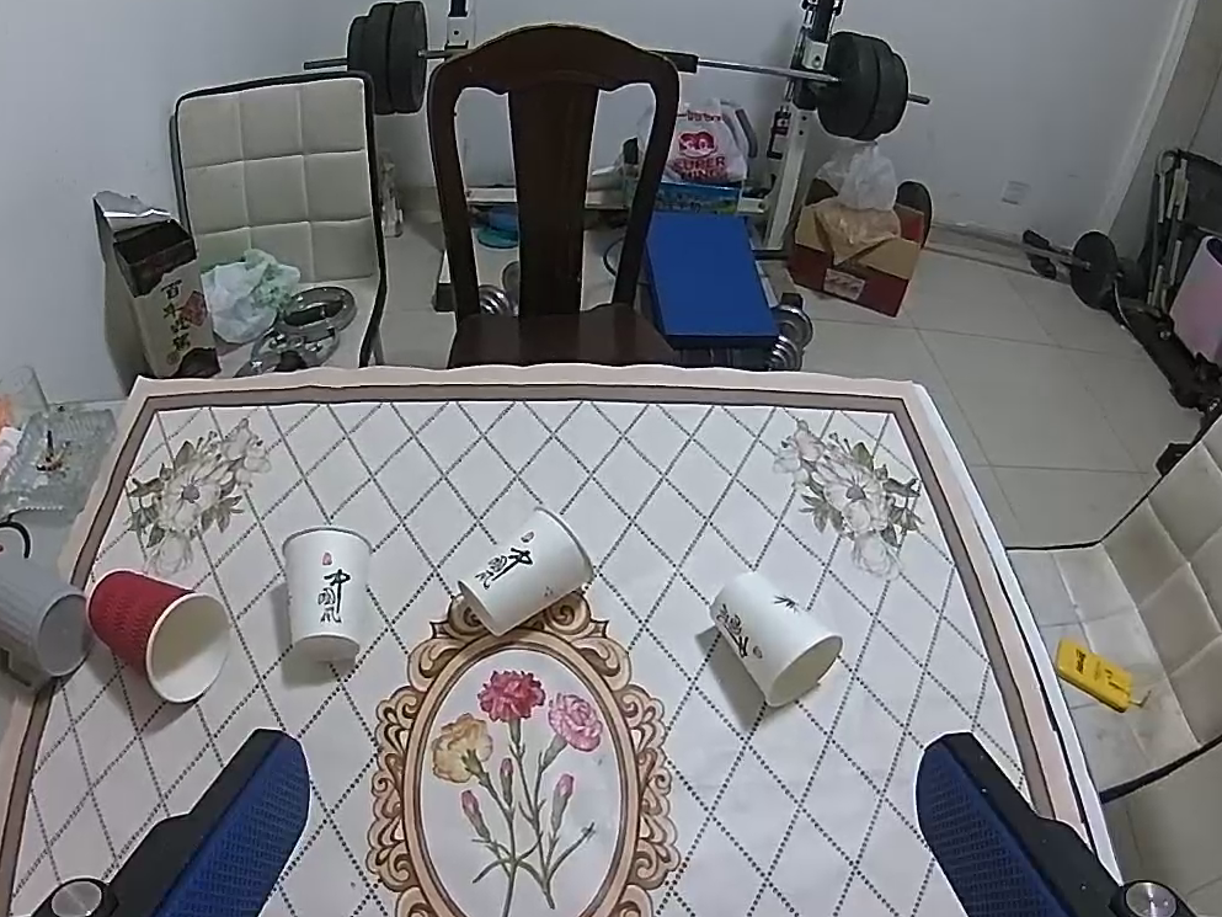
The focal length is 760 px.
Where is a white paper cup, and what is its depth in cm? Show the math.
Position in the image: (770, 634)
Edge pixels: (722, 588), (816, 683)
Size in the image = sqrt((816 - 722)**2 + (683 - 588)**2) = 134 px
Real size ~ 10.5 cm
Depth = focal length * real size / size in the image = 760 * 10.5 / 134 = 59.6 cm
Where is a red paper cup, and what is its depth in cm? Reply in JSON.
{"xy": [175, 634], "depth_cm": 51.2}
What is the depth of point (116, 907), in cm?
6.5
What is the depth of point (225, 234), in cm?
130.8
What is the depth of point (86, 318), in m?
0.98
